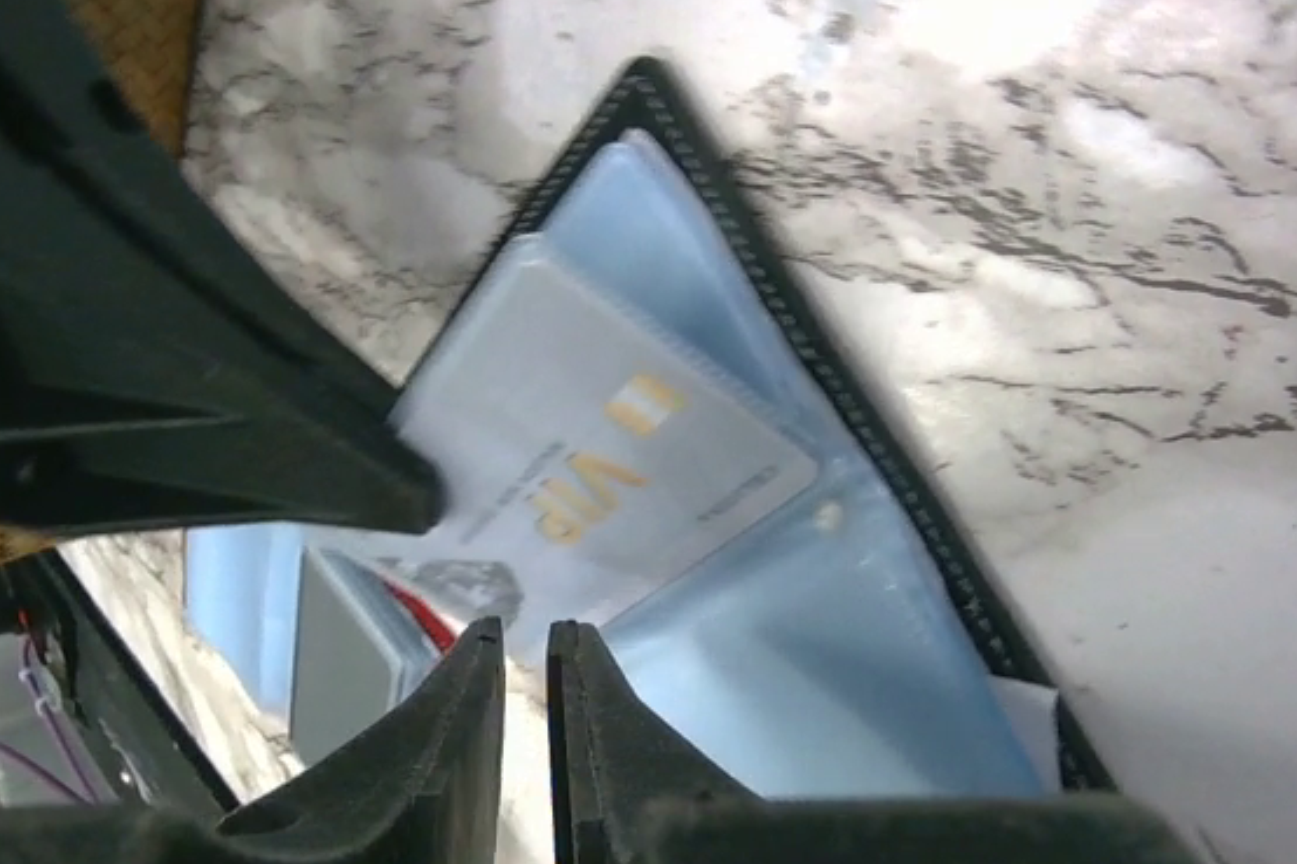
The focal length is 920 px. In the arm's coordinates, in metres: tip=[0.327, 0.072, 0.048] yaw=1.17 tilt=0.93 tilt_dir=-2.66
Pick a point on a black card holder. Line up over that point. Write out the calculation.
Black card holder: pixel (647, 99)
Going straight down, the gripper lands at: (660, 588)
Offset right in the picture: about -0.006 m
Offset up in the picture: about 0.082 m
Picture right, in the arm's axes = (cos(yaw), sin(yaw)) = (cos(1.17), sin(1.17)) = (0.390, 0.921)
Picture up, in the arm's axes = (-sin(yaw), cos(yaw)) = (-0.921, 0.390)
Move = offset right * picture right + offset up * picture up = -0.006 * (0.390, 0.921) + 0.082 * (-0.921, 0.390) = (-0.078, 0.026) m
New position = tip + move = (0.327, 0.072) + (-0.078, 0.026) = (0.249, 0.098) m
Length of the move = sqrt((-0.078)^2 + 0.026^2) = 0.082 m
Lined up before moving (within 0.02 m)? 0.082 >= 0.02, so no
